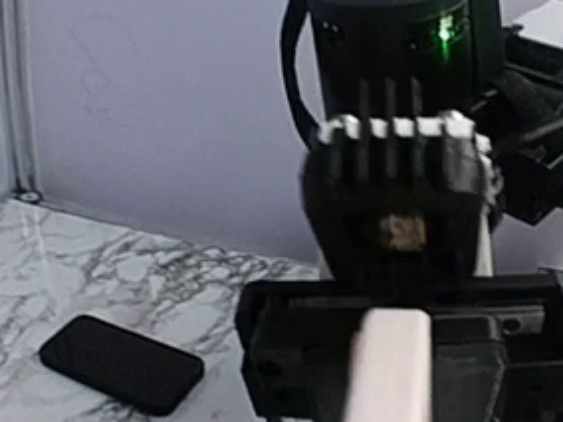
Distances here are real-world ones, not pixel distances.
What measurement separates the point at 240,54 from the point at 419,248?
2.156ft

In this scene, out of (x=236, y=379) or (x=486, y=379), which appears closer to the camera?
(x=486, y=379)

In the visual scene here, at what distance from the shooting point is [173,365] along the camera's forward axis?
59.2 centimetres

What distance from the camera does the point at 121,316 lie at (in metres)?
0.68

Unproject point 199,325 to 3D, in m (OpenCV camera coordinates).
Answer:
(-0.084, 0.114, 0.664)

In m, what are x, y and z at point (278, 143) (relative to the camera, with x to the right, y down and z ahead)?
(-0.004, -0.081, 0.804)

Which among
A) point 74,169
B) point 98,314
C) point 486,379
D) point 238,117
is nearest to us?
point 486,379

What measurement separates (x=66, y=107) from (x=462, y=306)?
80.9 cm

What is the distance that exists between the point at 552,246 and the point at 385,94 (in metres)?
0.61

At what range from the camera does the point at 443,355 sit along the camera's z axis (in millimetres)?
173

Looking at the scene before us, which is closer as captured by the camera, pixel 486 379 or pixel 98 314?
pixel 486 379

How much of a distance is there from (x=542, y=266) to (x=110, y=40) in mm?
608

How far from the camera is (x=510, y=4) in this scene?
0.64m

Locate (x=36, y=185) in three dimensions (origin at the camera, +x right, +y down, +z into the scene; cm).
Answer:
(-37.0, -3.2, 97.0)

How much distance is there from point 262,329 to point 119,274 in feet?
1.90

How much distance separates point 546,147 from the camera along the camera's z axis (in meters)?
0.26

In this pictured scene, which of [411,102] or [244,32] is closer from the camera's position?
[411,102]

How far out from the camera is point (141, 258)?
0.77m

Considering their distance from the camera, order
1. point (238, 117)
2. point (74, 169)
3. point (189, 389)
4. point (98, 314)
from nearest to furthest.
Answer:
point (189, 389) → point (98, 314) → point (238, 117) → point (74, 169)

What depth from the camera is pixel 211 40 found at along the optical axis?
2.560 ft

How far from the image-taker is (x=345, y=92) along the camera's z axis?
218 millimetres

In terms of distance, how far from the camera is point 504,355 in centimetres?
17.2

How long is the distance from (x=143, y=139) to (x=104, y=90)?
0.09 m
